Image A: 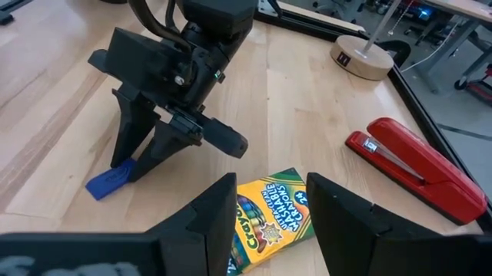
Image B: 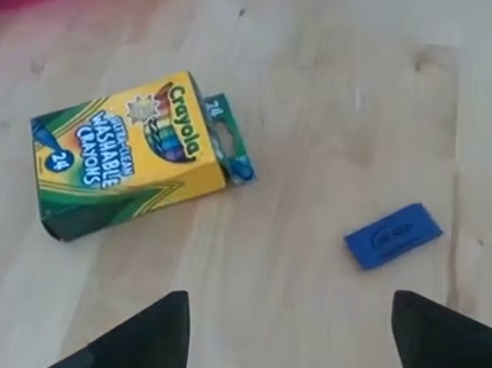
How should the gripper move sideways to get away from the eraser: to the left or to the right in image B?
Left
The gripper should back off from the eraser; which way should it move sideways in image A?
Right
